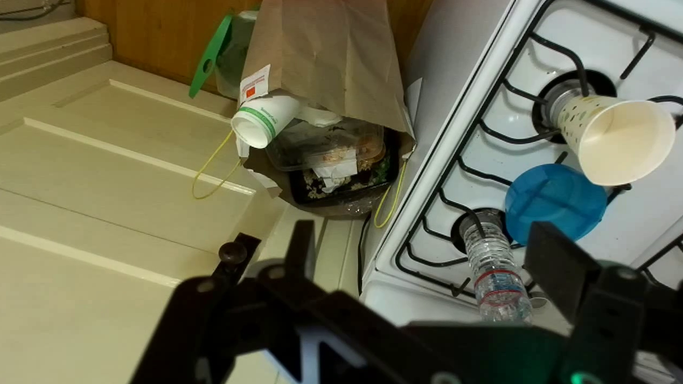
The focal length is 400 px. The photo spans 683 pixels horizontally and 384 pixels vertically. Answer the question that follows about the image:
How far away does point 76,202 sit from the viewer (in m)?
0.900

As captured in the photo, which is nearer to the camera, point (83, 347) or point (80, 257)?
point (83, 347)

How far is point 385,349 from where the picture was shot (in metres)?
0.078

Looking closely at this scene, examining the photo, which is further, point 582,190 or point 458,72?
point 458,72

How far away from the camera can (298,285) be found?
0.360ft

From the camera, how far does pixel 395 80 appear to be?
0.708 m

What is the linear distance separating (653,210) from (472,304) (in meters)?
0.304

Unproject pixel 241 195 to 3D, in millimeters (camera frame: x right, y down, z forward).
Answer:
(-275, 9, 1093)

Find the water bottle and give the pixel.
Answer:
(495, 273)

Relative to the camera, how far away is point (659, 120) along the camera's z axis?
39.2 centimetres

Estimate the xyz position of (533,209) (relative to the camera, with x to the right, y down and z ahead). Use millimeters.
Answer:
(266, 24, 545)

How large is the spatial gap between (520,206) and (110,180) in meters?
0.940

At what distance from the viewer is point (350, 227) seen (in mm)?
927

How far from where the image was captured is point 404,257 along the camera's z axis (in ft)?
2.196

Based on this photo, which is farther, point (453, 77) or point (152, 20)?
point (152, 20)

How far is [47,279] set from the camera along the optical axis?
2.387ft

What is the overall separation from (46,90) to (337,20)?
3.457 ft

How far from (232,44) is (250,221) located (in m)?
0.513
